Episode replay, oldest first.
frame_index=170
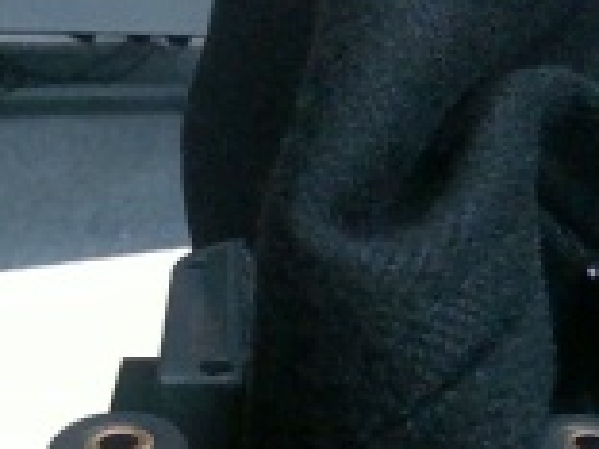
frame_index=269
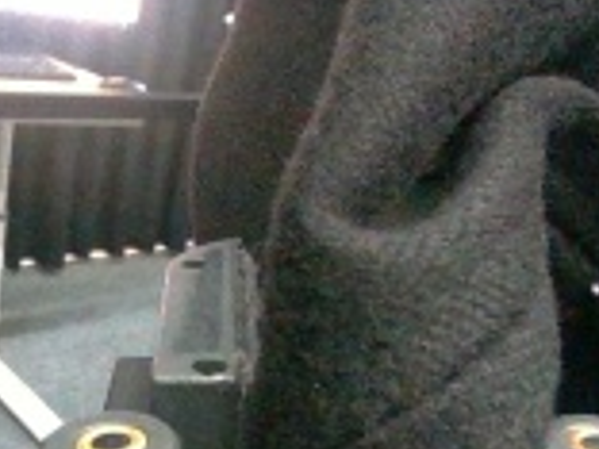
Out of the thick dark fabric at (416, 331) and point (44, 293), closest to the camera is the thick dark fabric at (416, 331).
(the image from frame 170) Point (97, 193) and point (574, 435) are 1.66 m apart.
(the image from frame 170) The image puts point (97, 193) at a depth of 1.68 m.
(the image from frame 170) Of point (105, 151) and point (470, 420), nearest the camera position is point (470, 420).
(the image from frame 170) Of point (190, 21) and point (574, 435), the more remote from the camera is point (190, 21).
